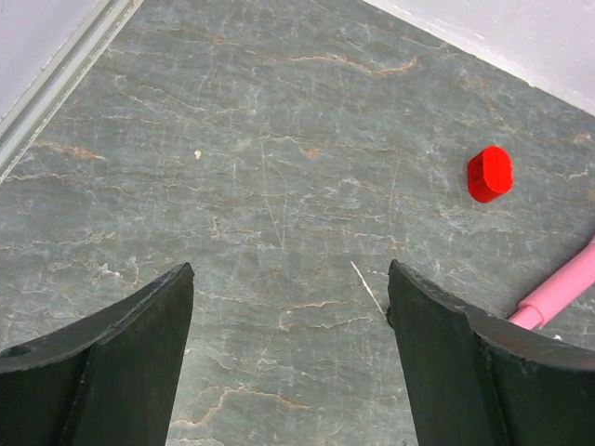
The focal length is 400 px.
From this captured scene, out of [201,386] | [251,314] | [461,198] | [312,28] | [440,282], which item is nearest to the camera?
[201,386]

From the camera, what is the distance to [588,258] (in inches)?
18.11

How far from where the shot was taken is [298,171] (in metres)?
0.45

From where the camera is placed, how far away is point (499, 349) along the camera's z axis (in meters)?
0.07

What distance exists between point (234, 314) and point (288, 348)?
6.1cm

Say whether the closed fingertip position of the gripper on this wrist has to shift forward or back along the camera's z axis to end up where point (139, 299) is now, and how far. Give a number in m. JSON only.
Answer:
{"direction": "back", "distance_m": 0.042}

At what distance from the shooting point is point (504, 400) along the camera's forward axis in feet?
0.22

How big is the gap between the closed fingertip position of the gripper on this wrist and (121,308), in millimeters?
64

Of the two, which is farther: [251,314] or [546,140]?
[546,140]

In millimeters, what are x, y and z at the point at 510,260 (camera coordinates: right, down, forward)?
(252, 45, 473)

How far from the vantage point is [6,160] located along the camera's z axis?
1.281ft

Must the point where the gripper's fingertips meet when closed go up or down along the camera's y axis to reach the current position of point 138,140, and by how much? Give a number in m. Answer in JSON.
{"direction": "up", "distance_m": 0.106}

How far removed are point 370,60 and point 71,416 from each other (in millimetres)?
542

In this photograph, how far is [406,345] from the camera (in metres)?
0.13

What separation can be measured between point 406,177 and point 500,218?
128mm

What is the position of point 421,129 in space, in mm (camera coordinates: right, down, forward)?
(157, -119, 510)

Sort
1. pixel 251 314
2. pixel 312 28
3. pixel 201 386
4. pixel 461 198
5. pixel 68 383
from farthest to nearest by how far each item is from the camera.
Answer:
pixel 312 28 > pixel 461 198 > pixel 251 314 > pixel 201 386 > pixel 68 383

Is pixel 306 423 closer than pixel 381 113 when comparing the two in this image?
Yes

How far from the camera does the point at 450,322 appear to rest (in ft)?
0.30

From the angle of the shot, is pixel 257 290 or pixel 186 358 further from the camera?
pixel 257 290

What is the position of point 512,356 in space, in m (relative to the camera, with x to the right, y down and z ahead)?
(0.036, 0.023, 0.067)

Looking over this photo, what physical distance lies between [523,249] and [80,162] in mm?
506

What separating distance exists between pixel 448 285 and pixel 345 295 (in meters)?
0.12

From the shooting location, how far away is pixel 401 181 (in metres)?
0.48

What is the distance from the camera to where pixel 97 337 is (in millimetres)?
82

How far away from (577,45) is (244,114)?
454 millimetres

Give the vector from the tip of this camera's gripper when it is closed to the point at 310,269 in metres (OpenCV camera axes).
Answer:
(0.015, 0.029, 0.267)
